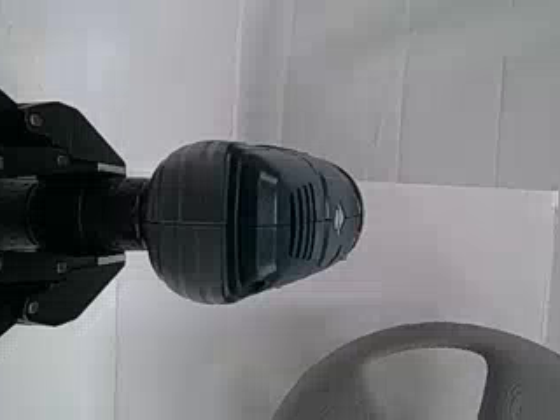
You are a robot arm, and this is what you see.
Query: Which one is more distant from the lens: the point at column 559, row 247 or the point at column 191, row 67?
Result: point at column 559, row 247
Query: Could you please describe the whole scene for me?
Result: A black gripper reaches in from the left, with a dark, rounded object at its jaws. Behind it is a pale, whitish surface with a few faint lines and seams. A curved grey shape with an opening in it is partly visible at the bottom right.
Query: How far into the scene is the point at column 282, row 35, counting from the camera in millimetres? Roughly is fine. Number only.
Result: 920
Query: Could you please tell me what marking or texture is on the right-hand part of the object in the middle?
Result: Parallel dark slots and a small light emblem.
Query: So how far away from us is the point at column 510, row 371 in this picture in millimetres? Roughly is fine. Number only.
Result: 237
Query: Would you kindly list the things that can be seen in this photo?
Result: I can see a black gripper, a dark rounded object, a curved grey object and a pale background surface.
